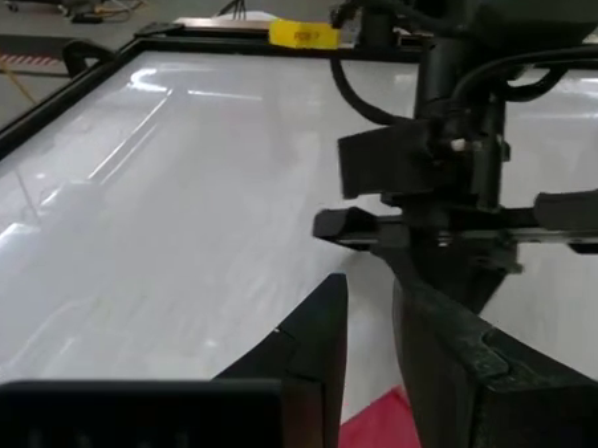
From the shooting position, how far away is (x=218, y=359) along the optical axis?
264 mm

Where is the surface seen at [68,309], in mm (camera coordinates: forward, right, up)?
(300, -155, -58)

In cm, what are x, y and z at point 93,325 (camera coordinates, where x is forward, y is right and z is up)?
(28.9, -13.3, -6.6)

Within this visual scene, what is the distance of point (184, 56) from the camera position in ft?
2.134

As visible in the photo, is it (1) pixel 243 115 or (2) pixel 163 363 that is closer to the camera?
(2) pixel 163 363

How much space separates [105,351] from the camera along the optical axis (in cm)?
27.2

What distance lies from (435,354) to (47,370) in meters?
0.268

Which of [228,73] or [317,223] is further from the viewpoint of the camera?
[228,73]

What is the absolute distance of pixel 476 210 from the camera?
0.734 ft

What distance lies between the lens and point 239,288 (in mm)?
305

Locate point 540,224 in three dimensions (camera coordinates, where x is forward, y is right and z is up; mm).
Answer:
(203, 119, 0)

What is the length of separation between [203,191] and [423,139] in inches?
9.69

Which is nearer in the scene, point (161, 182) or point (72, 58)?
point (161, 182)

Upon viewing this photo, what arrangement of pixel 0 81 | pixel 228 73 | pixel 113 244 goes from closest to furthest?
pixel 113 244, pixel 228 73, pixel 0 81

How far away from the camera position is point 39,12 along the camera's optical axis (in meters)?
4.131

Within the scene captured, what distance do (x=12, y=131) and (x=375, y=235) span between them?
41.0 cm

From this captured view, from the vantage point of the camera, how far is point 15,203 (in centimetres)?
39.7

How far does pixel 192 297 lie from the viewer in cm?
30.1

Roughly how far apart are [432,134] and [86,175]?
349mm

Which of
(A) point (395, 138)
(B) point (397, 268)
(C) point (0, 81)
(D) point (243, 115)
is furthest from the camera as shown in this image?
(C) point (0, 81)

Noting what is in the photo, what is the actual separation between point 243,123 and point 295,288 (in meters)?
0.250

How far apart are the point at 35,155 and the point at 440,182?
42.6 centimetres

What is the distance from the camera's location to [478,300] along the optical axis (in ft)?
0.794
